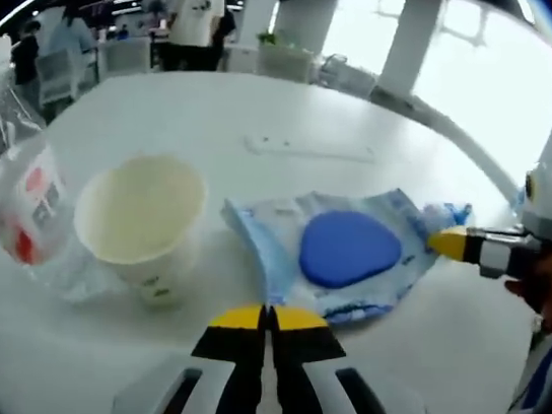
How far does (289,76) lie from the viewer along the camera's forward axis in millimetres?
1538

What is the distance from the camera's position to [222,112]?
0.376 meters

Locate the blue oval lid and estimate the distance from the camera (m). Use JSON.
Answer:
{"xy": [348, 251], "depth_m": 0.178}

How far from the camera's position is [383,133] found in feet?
1.832

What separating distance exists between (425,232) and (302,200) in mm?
146

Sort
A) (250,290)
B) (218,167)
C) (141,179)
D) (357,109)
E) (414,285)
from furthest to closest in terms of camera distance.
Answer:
(357,109)
(218,167)
(414,285)
(250,290)
(141,179)

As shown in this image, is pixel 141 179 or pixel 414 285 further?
pixel 414 285

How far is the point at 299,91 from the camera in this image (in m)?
0.660

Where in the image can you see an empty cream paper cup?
(142,219)

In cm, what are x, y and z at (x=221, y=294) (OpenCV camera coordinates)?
(-3.9, 6.3, 14.3)

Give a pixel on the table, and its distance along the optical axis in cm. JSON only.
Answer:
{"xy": [338, 108], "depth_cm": 61.9}

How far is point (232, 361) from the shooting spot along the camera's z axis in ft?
0.202

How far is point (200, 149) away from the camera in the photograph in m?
0.267

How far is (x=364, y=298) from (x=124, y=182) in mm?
187

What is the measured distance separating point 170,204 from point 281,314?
0.257 feet

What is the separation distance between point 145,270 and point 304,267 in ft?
0.381

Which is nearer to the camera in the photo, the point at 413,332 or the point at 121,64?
the point at 413,332

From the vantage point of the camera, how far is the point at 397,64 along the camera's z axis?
6.704ft

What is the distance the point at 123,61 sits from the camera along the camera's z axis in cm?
121.8

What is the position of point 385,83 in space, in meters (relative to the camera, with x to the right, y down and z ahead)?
(1.505, -1.683, 2.315)
